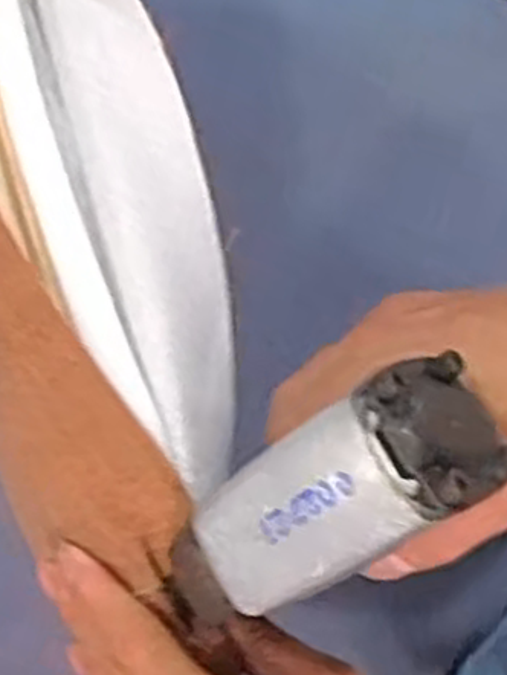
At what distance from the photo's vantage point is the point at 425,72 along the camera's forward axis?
67.5 cm

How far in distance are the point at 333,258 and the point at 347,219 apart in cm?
2.6

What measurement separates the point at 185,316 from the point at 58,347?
5.2 cm

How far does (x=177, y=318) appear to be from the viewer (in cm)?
40.0

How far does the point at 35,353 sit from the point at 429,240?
0.360 meters

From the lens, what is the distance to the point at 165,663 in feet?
1.182

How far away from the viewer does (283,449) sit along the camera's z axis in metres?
0.315

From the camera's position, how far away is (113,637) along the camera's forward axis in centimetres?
36.8

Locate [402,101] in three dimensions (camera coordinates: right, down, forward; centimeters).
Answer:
(9.0, -14.4, 67.0)

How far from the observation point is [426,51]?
2.228 feet

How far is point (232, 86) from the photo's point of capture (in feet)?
2.145

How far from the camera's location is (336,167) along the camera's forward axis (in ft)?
2.187

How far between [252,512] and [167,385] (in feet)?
0.281

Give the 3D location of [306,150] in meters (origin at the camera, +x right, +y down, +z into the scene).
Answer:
(0.031, -0.114, 0.663)

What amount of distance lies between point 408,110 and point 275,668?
39.6 cm

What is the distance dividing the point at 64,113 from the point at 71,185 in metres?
0.031

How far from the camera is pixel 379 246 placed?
675 mm

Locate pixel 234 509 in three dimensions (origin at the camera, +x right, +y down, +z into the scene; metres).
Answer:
(-0.006, 0.052, 0.328)
